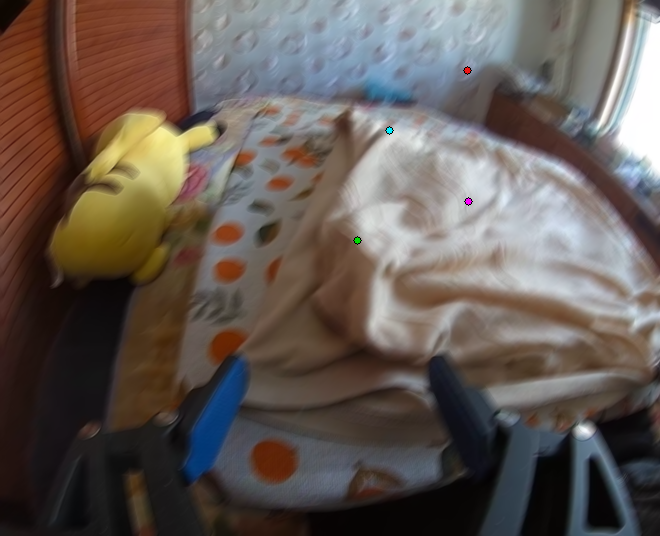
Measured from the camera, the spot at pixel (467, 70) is 158 centimeters away.
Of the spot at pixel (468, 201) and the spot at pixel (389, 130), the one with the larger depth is the spot at pixel (389, 130).
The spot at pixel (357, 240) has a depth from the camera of 14 centimeters.
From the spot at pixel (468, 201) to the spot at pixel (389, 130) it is 11 centimeters.
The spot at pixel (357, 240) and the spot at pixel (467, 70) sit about 224 centimeters from each other.
